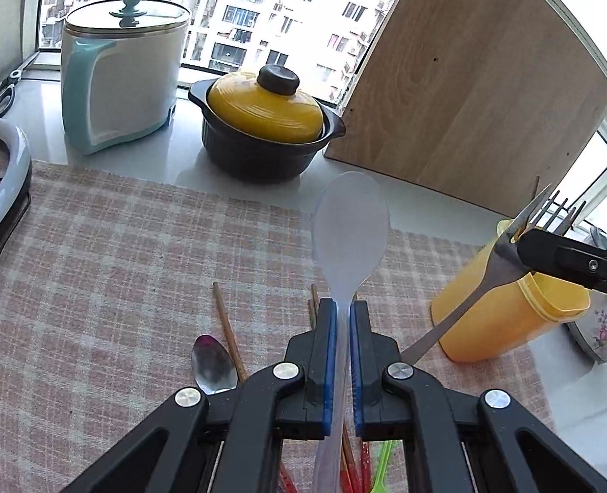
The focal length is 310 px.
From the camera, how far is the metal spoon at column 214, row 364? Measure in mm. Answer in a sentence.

It's roughly 225 mm from the lens.

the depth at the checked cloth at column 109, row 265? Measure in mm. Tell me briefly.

About 246 mm from the camera.

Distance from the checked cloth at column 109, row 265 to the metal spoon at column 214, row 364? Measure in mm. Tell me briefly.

Just about 130 mm.

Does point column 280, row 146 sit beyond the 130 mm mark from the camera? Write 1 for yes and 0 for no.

1

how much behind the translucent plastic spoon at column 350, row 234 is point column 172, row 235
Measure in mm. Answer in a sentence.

Point column 172, row 235 sits 157 mm further back.

